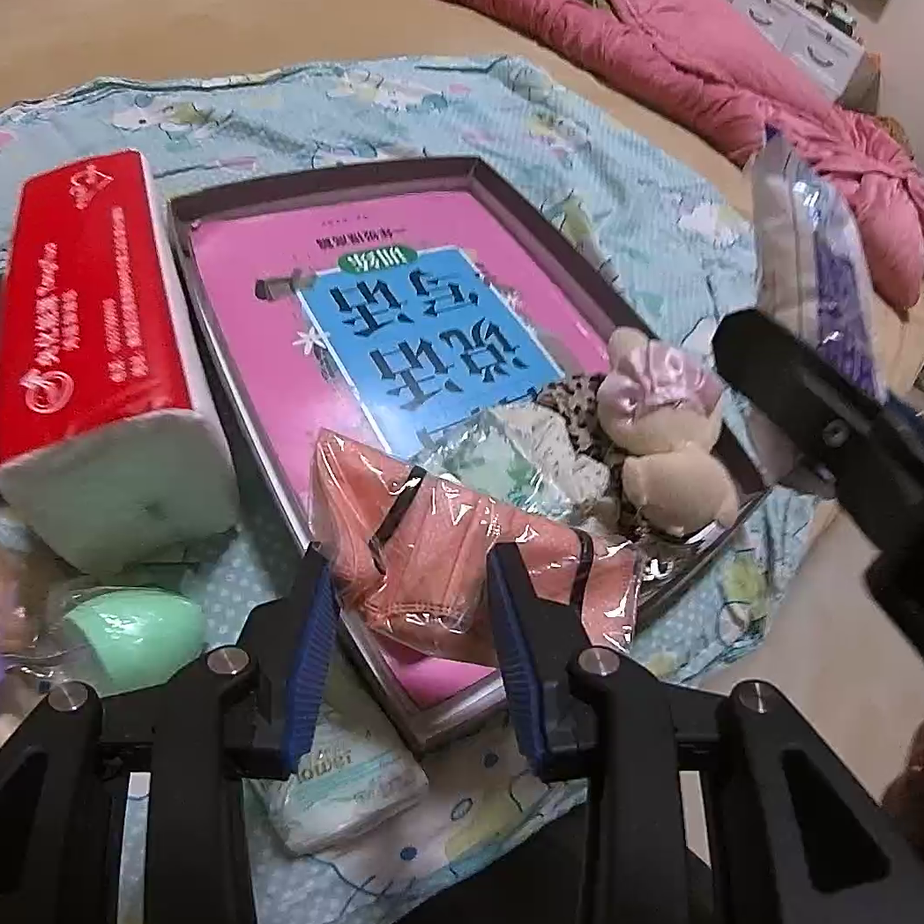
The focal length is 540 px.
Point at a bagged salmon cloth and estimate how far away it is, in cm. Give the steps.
Location: (456, 561)
Edges: (430, 659), (490, 497)
Span in pixels = √((490 - 430)² + (659 - 497)²) = 173 px
True span ≈ 4.1 cm
Distance from the camera = focal length · true span / span in pixels = 540 · 4.1 / 173 = 12.8 cm
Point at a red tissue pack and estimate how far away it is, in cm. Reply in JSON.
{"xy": [96, 331], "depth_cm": 15.4}
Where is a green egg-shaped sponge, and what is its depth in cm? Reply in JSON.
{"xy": [140, 626], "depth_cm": 15.8}
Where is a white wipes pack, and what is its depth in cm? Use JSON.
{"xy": [351, 790], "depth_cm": 14.0}
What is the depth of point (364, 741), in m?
0.150
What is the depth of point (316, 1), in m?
0.657
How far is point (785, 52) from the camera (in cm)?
125.3
